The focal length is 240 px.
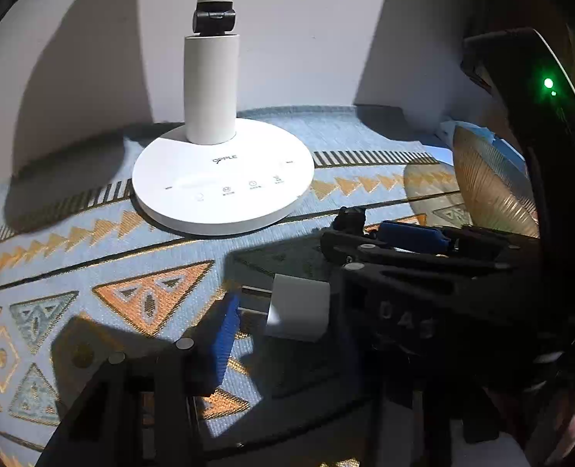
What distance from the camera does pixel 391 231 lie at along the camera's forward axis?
15.7cm

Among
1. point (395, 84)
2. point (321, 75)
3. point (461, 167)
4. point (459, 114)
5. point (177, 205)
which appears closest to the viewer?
point (177, 205)

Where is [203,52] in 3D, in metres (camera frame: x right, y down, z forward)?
(-0.061, -0.135, 0.130)

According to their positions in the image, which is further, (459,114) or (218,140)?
(459,114)

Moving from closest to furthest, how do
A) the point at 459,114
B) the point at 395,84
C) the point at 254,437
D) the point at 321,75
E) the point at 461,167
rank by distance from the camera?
the point at 254,437, the point at 461,167, the point at 321,75, the point at 395,84, the point at 459,114

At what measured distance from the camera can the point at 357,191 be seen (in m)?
0.21

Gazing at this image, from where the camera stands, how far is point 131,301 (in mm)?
113

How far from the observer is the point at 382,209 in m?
0.20

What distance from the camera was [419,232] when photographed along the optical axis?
0.453 ft

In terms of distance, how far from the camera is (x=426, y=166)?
280mm

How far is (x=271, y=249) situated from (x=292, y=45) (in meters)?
0.23

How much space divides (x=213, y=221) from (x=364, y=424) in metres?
0.15

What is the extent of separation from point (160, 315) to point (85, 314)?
0.06 m

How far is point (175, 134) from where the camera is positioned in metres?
0.20

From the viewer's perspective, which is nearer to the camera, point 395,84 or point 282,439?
point 282,439

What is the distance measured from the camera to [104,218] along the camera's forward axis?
146 mm

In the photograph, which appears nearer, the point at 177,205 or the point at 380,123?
the point at 177,205

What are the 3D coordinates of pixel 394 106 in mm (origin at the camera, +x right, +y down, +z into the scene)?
(178, -210, 324)

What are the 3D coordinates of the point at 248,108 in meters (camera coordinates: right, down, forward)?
(-0.047, -0.152, 0.257)

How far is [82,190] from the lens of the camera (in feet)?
0.53

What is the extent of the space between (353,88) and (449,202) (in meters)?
0.20

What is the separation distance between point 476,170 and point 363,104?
0.21 m

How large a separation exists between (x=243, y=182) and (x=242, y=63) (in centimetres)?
15.8
